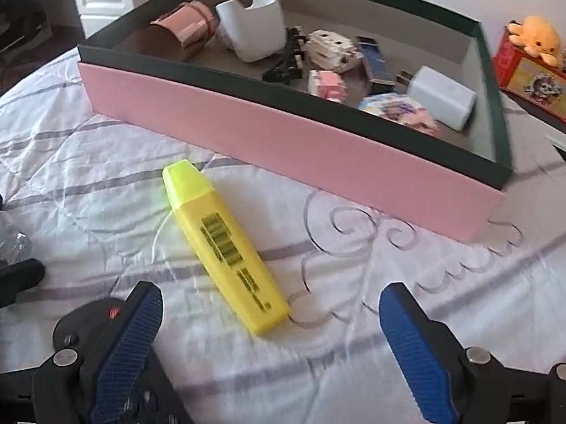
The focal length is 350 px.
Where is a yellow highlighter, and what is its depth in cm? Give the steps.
Pixel: (220, 243)
Edges: (200, 259), (242, 232)
Size in pixels = √((242 - 200)² + (259 - 232)²) = 50 px
Real size ≈ 2.4 cm
Depth = focal length · real size / size in pixels = 350 · 2.4 / 50 = 16.8 cm
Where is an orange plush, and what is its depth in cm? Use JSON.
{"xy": [534, 35], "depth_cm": 73.0}
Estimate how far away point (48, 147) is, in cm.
21.2
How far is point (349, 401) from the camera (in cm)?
12.7
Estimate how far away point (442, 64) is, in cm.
30.3
